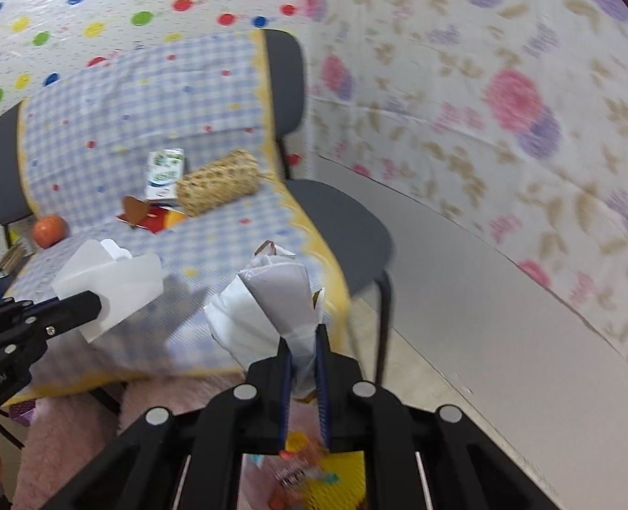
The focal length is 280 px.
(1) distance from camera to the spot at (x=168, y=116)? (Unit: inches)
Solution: 17.5 inches
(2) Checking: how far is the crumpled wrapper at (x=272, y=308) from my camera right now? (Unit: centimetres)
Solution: 11.6 centimetres
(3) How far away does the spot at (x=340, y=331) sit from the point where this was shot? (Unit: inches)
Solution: 12.3 inches
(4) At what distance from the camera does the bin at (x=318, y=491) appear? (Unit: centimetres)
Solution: 32.5 centimetres
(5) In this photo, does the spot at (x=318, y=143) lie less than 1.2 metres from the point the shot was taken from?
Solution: Yes
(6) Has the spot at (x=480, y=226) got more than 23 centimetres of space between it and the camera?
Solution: Yes
